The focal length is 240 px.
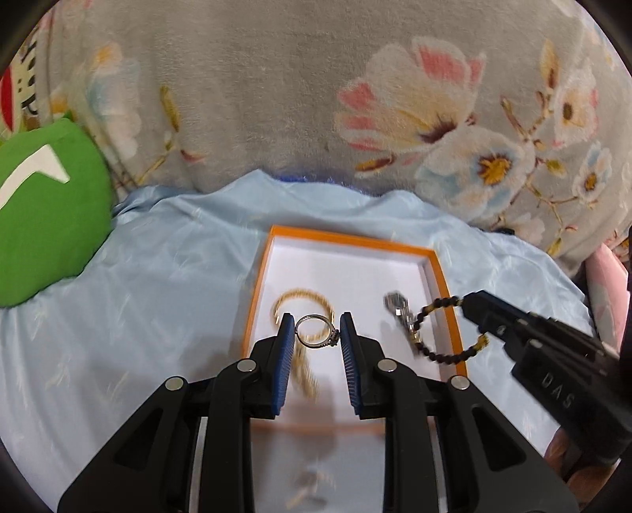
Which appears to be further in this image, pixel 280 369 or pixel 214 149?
pixel 214 149

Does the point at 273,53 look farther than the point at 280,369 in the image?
Yes

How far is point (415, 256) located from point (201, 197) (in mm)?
295

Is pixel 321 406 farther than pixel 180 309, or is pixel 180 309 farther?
pixel 180 309

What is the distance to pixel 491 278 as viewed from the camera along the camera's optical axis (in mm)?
293

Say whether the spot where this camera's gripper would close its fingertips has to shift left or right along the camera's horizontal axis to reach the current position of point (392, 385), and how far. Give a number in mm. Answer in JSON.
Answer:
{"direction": "right", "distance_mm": 24}

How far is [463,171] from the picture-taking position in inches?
12.06

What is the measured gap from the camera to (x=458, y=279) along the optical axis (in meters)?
0.294

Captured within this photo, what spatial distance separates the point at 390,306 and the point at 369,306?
2.3 cm

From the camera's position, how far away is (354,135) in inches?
11.14

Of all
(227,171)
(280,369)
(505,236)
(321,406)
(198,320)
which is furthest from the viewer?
(505,236)

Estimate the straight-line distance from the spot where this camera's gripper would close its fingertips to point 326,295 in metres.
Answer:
0.127

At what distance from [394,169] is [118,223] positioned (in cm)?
44.1

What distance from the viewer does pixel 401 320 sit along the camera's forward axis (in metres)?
0.247

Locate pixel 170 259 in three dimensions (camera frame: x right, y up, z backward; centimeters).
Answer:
(-17.3, -0.3, -25.2)

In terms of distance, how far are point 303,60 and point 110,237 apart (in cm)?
35.6

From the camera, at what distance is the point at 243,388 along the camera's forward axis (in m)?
0.066

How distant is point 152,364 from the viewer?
16.8 cm

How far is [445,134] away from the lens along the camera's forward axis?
26.6 centimetres

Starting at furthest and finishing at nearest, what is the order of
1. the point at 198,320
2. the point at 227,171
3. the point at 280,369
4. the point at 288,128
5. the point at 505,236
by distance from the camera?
the point at 505,236 > the point at 227,171 > the point at 288,128 > the point at 198,320 > the point at 280,369

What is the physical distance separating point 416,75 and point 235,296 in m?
0.323

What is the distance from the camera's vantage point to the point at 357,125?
270 mm

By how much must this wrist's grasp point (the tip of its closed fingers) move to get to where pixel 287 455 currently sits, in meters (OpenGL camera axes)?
(-0.022, -0.122, -0.012)

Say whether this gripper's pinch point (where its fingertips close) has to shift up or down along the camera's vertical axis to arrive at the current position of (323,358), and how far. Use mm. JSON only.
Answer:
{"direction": "down", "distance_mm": 60}

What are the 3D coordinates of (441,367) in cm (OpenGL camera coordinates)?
(13.3, -11.8, -21.3)

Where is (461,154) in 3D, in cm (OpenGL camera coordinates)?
(21.2, 14.8, -28.5)

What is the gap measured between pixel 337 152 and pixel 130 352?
0.338 metres
